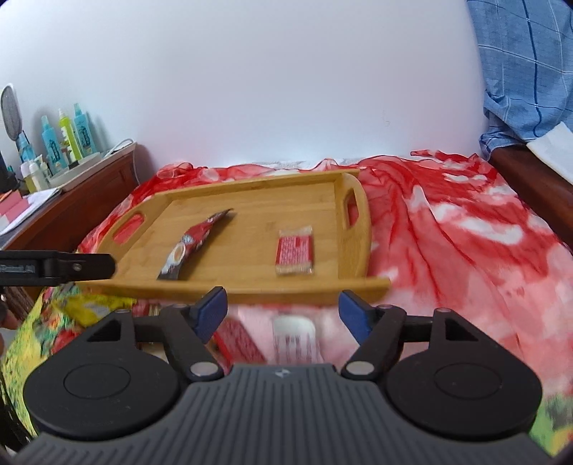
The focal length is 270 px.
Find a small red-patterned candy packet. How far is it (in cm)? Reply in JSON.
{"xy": [295, 244], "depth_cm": 28.9}
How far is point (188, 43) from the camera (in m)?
0.54
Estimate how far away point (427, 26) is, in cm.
41.2
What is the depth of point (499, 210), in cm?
31.0
